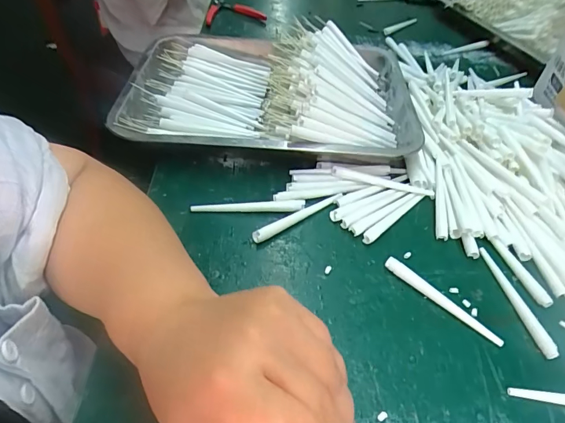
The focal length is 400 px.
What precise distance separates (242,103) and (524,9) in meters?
0.612

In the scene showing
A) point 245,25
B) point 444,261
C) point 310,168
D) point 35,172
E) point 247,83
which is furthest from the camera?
point 245,25

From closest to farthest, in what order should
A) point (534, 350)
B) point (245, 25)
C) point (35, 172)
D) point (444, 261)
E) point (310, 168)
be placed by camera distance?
point (35, 172) → point (534, 350) → point (444, 261) → point (310, 168) → point (245, 25)

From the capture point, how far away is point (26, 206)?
0.865ft

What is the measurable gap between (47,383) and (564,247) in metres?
0.441

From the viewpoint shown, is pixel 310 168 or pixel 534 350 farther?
pixel 310 168

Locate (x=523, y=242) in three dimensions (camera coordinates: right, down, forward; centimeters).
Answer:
(24.1, 3.1, 39.5)

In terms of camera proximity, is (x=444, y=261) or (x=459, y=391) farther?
(x=444, y=261)

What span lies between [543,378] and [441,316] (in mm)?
85

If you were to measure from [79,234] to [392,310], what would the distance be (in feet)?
0.824

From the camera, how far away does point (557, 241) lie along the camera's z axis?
381 millimetres

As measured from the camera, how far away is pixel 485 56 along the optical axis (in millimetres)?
703

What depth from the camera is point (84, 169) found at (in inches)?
13.05

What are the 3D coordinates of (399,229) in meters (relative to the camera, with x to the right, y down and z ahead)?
(0.119, 0.018, 0.403)

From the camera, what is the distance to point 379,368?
30.3 centimetres

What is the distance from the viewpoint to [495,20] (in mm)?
756

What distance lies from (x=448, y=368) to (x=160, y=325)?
0.225m

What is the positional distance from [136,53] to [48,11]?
28.8 centimetres

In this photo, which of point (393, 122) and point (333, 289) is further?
point (393, 122)

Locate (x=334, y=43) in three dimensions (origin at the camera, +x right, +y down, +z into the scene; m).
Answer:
(0.072, -0.228, 0.549)

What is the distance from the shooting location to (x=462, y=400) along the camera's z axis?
0.289m

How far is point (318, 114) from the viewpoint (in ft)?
1.380

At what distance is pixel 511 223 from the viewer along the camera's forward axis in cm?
40.8
